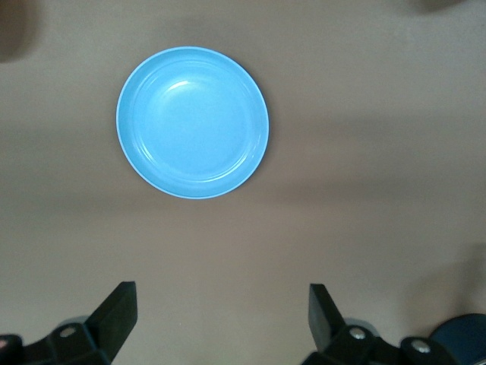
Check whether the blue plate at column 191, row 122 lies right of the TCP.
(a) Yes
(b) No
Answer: (b)
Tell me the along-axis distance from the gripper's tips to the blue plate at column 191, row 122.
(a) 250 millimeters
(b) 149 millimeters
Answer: (a)
